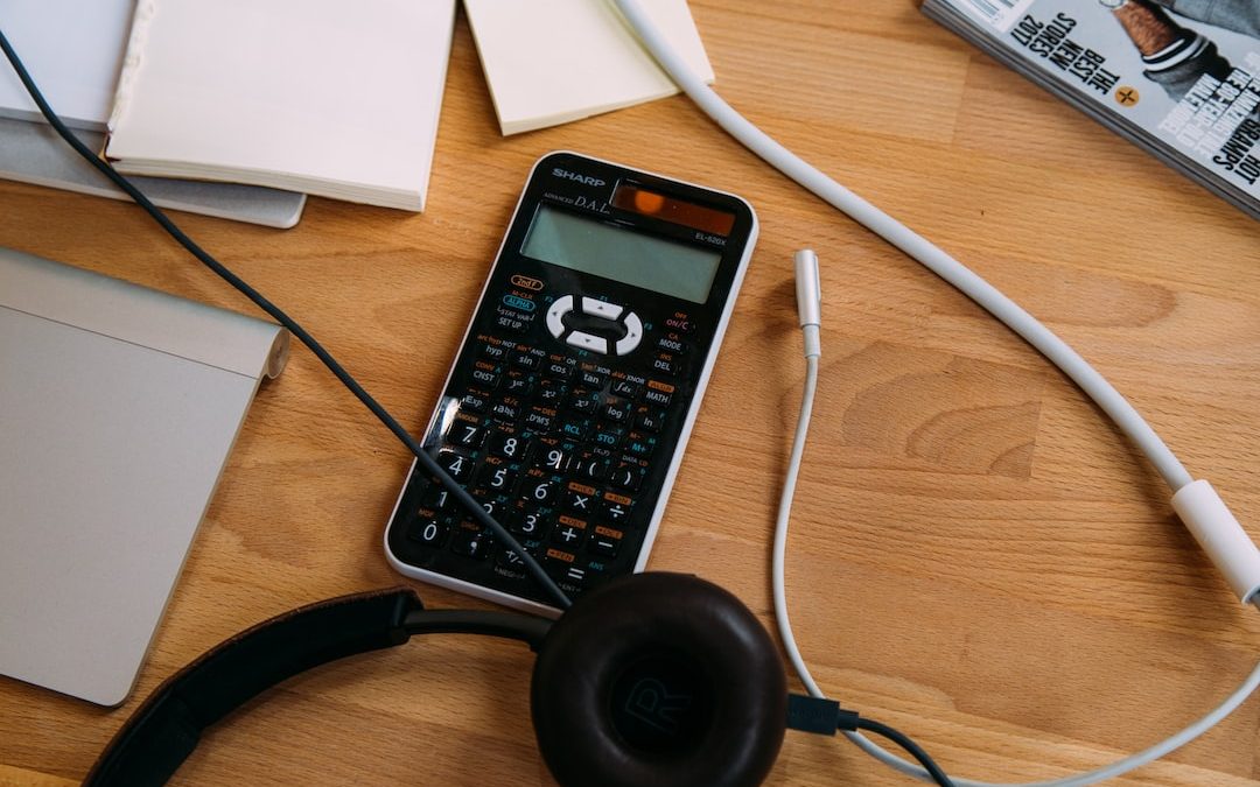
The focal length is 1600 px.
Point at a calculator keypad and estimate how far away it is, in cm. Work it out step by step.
Position in the image: (541, 468)
Endpoints: (439, 570), (632, 374)
Span in pixels = sqrt((632 - 439)**2 + (570 - 374)**2) = 275 px
Physical span ~ 9.3 cm
Distance from the camera = focal length * physical span / span in pixels = 1600 * 9.3 / 275 = 54.1 cm
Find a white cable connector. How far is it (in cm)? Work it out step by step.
Position in the image: (809, 300)
Endpoints: (805, 248), (813, 357)
Span in pixels = sqrt((813 - 805)**2 + (357 - 248)**2) = 109 px
Physical span ~ 3.8 cm
Distance from the camera = focal length * physical span / span in pixels = 1600 * 3.8 / 109 = 55.8 cm
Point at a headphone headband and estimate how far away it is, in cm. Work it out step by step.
Position in the image: (277, 663)
Endpoints: (88, 777), (540, 618)
Span in pixels = sqrt((540 - 88)**2 + (777 - 618)**2) = 479 px
Physical span ~ 15.4 cm
Distance from the camera = focal length * physical span / span in pixels = 1600 * 15.4 / 479 = 51.4 cm
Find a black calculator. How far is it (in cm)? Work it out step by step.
Position in the image: (575, 379)
Endpoints: (476, 595), (670, 178)
Span in pixels = sqrt((670 - 476)**2 + (595 - 178)**2) = 460 px
Physical span ~ 15.8 cm
Distance from the camera = focal length * physical span / span in pixels = 1600 * 15.8 / 460 = 55.0 cm
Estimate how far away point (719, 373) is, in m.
0.56
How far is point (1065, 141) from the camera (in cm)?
58.9
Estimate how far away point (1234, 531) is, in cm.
51.9
